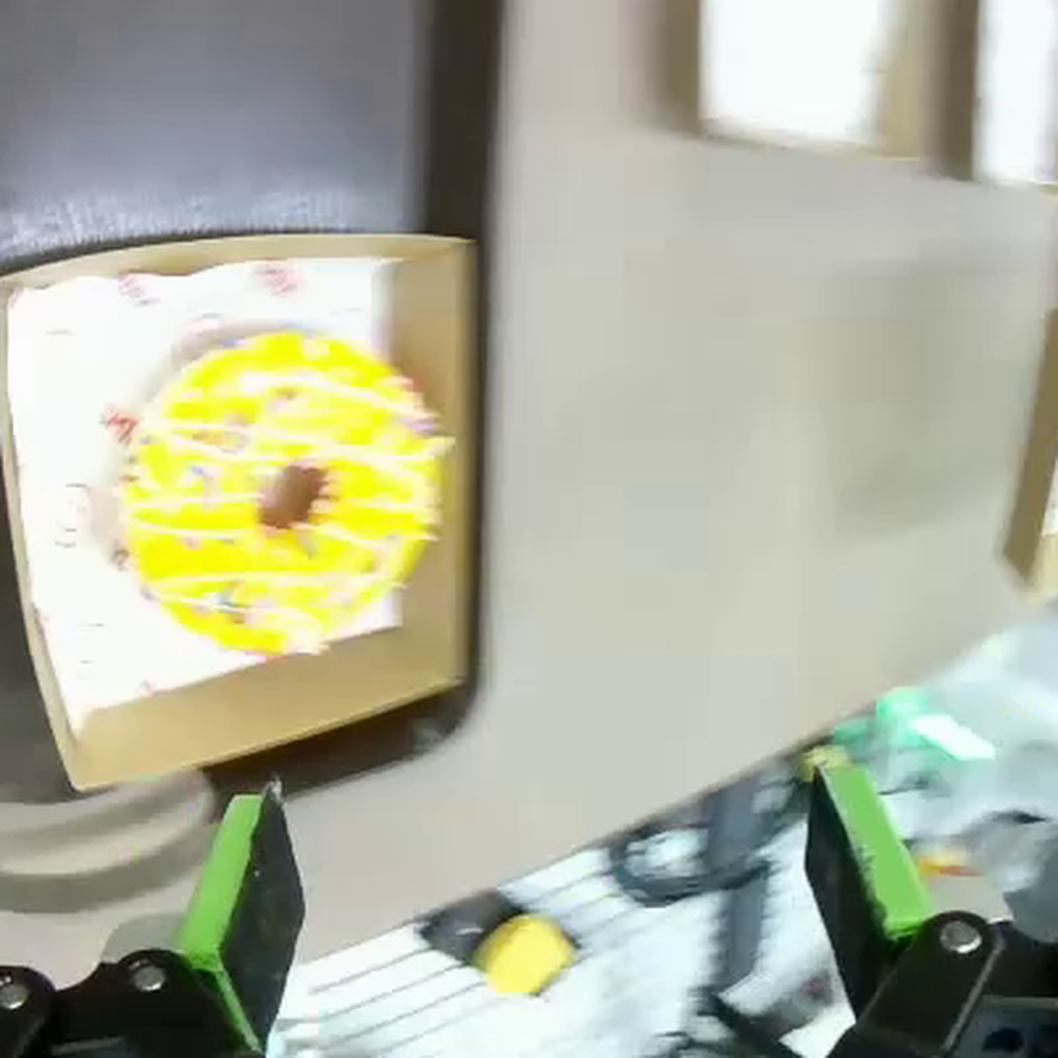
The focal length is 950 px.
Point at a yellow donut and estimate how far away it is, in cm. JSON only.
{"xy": [285, 490], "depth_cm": 25.5}
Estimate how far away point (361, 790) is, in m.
0.346
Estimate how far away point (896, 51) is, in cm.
40.0
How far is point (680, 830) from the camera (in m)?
0.723
